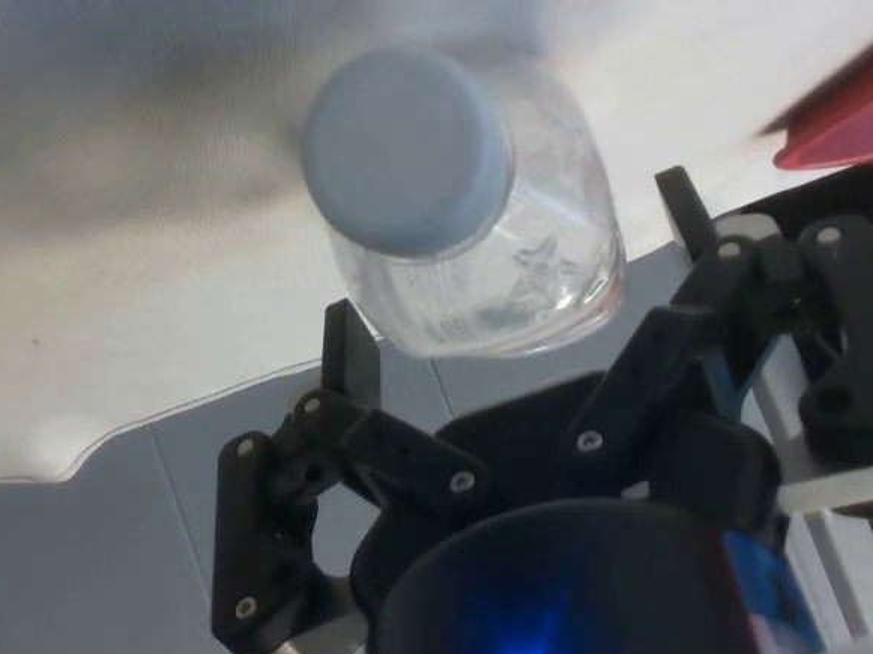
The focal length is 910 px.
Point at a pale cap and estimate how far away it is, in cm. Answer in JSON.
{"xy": [407, 148], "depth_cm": 14.2}
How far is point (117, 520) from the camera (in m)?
1.29
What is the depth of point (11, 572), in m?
1.28
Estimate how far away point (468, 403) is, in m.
1.27
